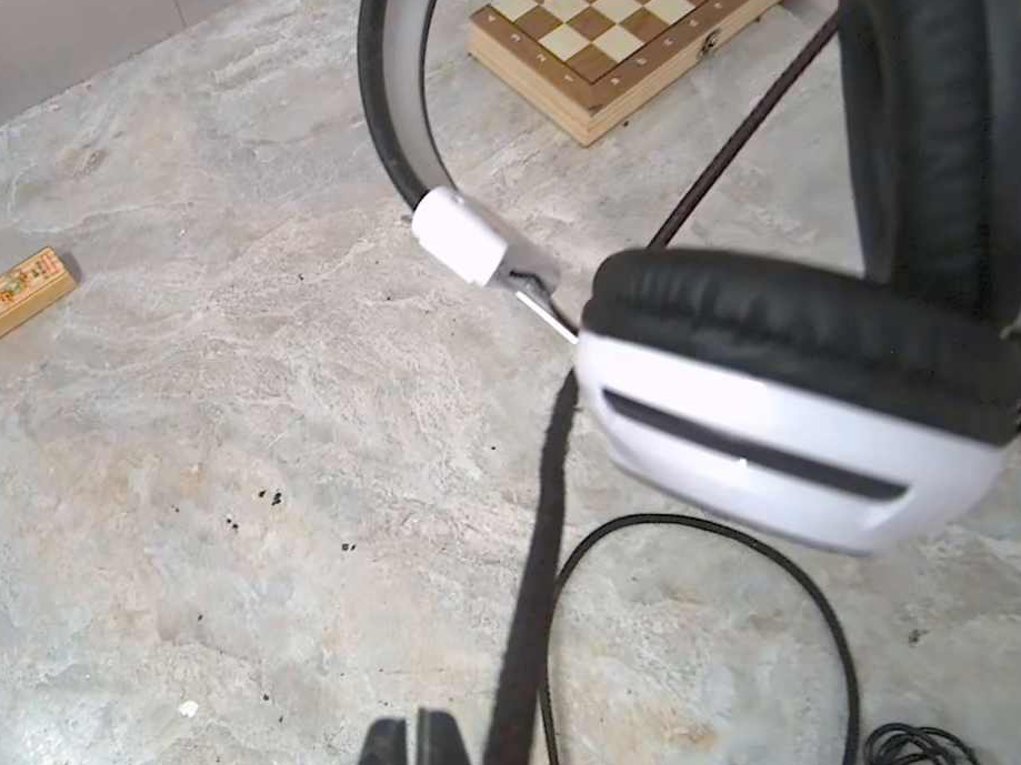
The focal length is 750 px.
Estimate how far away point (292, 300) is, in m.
0.465
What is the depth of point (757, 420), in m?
0.160
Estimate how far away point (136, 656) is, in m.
0.375
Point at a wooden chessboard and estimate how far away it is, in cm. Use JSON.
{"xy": [628, 11], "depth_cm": 52.3}
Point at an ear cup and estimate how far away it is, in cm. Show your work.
Pixel: (798, 325)
Edge pixels: (796, 386), (829, 272)
Apparent size = √((829 − 796)² + (386 − 272)²) = 119 px
Real size ≈ 2.3 cm
Distance = focal length × real size / apparent size = 750 × 2.3 / 119 = 14.5 cm
